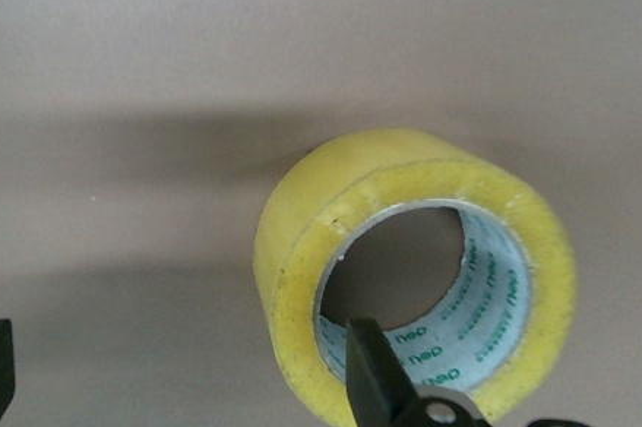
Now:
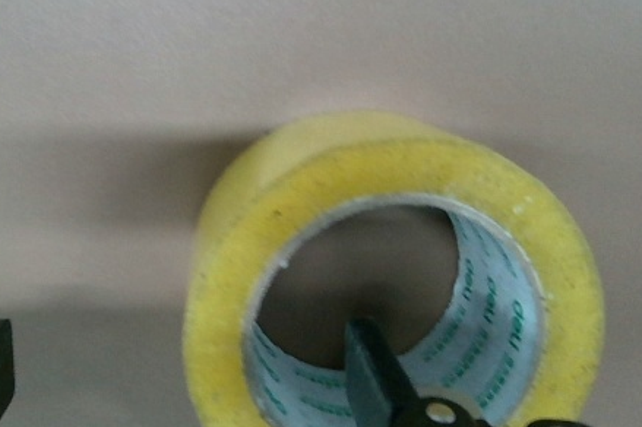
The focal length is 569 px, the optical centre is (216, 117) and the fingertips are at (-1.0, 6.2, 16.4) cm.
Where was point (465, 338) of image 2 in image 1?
[473, 300]
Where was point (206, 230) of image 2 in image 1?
[280, 229]
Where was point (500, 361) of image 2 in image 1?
[501, 316]
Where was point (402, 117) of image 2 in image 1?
[421, 134]
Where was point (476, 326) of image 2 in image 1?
[480, 290]
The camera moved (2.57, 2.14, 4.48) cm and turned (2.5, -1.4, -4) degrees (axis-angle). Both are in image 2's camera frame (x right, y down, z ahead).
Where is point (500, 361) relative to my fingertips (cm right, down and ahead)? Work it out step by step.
In image 1: (501, 316)
Lens distortion: small
Corrected for the turn = (501, 316) rotated by (-2.5, 1.4, 4) degrees = (508, 368)
Parallax in x = 508 - 500 = 8 px, too small to triangulate
Depth by eye ≈ 15.9 cm
Right of the camera = (x - centre x) × depth / focal length = (500 - 216) × 15.9 / 569 = 7.9 cm
Down from the camera = (y - centre y) × depth / focal length = (361 - 117) × 15.9 / 569 = 6.8 cm
Offset = (right, down, depth) - fingertips = (7.9, 6.8, 15.9) - (-1.0, 6.2, 16.4) = (8.9, 0.6, -0.5) cm
Between the fingers? no
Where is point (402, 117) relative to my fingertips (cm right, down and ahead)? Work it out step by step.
In image 1: (421, 134)
Lens distortion: small
Corrected for the turn = (421, 134) rotated by (-2.5, 1.4, 4) degrees = (435, 174)
Parallax in y = 174 - 117 = 57 px
Pixels from centre = 174 - 117 = 57 px
Depth = (focal length × move down - pixels from centre × move ahead) / parallax = (569 × 2.14 - 57 × 4.48) / 57 = (1217.66 - 255.36) / 57 = 962.3 / 57 = 16.9 cm
Right of the camera = (x - centre x) × depth / focal length = (402 - 216) × 16.9 / 569 = 5.5 cm
Down from the camera = (y - centre y) × depth / focal length = (117 - 117) × 16.9 / 569 = 0.0 cm
Offset = (right, down, depth) - fingertips = (5.5, 0.0, 16.9) - (-1.0, 6.2, 16.4) = (6.5, -6.2, 0.5) cm
Between the fingers? no
